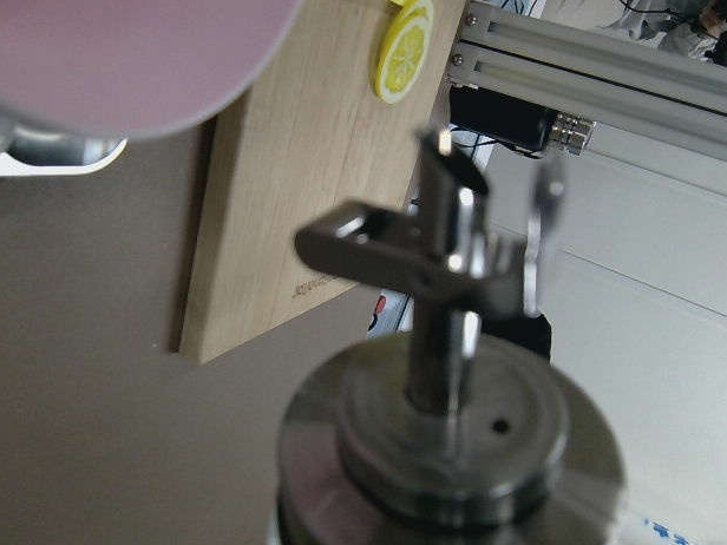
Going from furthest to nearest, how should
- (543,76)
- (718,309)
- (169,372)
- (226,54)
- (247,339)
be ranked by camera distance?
(718,309), (543,76), (247,339), (169,372), (226,54)

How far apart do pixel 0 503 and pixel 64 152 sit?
172 mm

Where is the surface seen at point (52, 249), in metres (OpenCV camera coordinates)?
(-0.123, -0.009, 0.217)

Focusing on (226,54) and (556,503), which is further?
(556,503)

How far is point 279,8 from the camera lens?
0.306ft

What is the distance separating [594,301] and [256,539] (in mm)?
2057

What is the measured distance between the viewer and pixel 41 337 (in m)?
0.230

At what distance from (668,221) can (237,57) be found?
2.376 meters

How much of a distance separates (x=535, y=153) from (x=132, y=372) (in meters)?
0.568

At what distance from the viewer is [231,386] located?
39.1 centimetres

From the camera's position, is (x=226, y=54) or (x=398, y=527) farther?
(x=398, y=527)

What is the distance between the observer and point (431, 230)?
0.139 m

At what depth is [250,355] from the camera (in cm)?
39.6

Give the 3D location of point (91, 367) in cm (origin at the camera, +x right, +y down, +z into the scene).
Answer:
(-13.0, 4.5, 26.2)

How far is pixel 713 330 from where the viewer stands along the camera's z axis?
6.992ft

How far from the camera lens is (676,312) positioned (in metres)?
2.177

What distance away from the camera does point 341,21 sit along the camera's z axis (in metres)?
0.293

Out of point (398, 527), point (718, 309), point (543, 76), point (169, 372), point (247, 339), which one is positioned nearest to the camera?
point (398, 527)

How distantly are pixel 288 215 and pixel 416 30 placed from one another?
0.473 feet

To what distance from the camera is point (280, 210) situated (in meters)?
0.319

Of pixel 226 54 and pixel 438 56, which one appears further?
pixel 438 56

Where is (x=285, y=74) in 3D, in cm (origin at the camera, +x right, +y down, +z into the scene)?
(-3.9, -9.8, 27.1)

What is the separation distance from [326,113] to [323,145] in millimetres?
20
